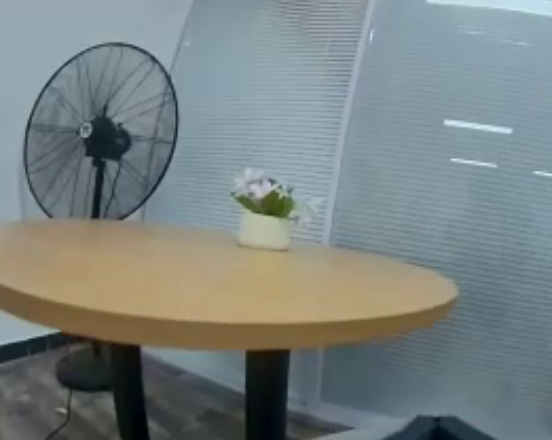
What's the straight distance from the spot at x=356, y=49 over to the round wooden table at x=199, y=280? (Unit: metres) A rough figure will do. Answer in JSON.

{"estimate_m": 1.23}

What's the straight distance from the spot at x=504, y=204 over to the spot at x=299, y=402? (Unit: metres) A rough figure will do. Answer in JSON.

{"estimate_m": 1.22}

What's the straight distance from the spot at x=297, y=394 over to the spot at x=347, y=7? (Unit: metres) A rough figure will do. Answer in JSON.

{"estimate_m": 1.73}

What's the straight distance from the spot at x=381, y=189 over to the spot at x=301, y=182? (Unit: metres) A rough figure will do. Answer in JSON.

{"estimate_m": 0.34}

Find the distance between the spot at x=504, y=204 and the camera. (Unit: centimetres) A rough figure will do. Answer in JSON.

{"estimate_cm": 92}

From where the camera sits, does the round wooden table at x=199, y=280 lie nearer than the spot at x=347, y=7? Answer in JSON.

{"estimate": true}

